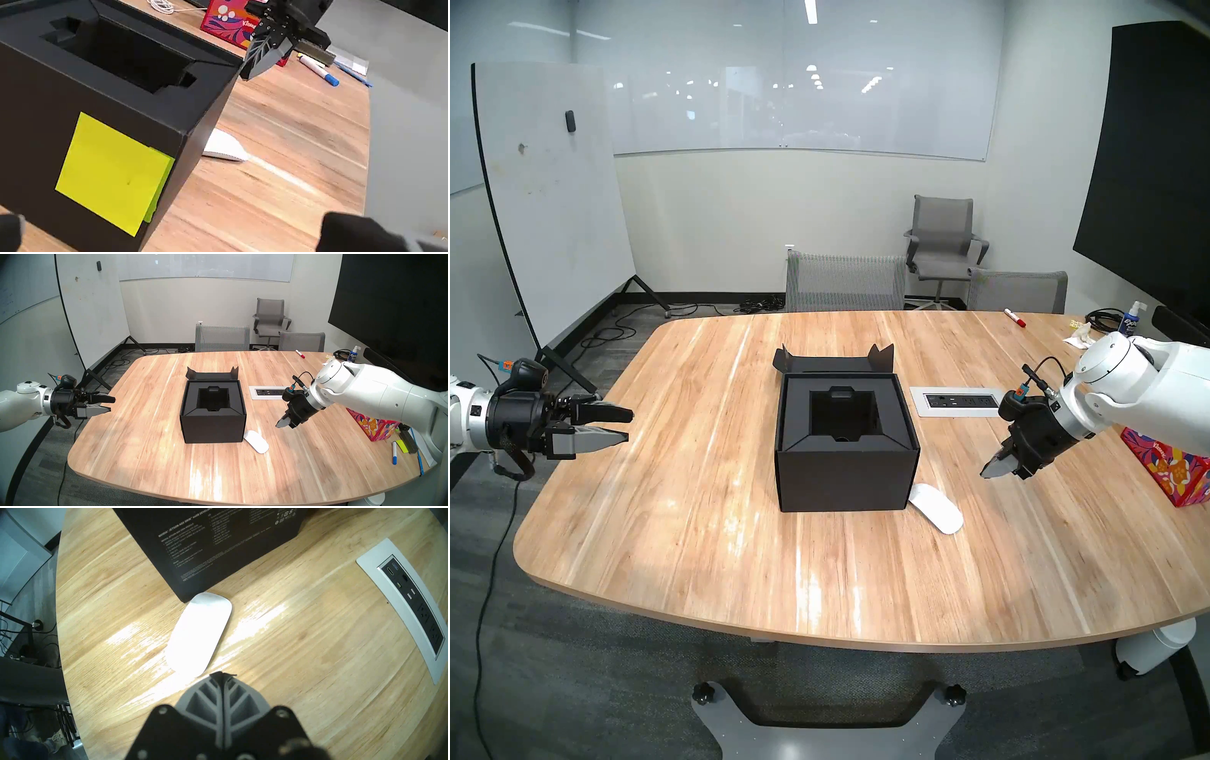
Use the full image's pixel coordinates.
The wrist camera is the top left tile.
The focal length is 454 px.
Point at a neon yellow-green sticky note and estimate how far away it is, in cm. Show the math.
Position in the image: (113, 180)
Opposite edges: (66, 153), (157, 199)
Apparent size = √((157 - 66)² + (199 - 153)²) = 102 px
Actual size ≈ 8.1 cm
Distance from the camera = focal length · actual size / apparent size = 454 · 8.1 / 102 = 36.1 cm
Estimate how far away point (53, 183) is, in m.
0.373
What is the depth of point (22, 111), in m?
0.358
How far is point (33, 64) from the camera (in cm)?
34.0
